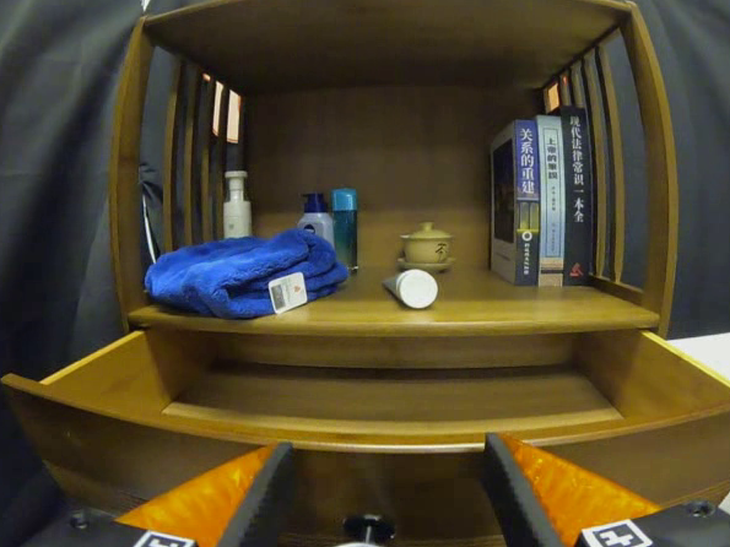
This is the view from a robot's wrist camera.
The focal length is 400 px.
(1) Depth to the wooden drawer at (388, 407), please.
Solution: Looking through the camera, the wooden drawer at (388, 407) is about 41.2 centimeters away.
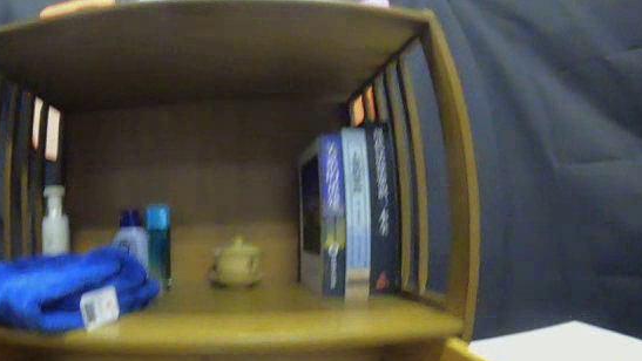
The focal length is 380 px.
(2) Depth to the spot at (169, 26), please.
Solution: Looking through the camera, the spot at (169, 26) is about 42.0 centimeters away.
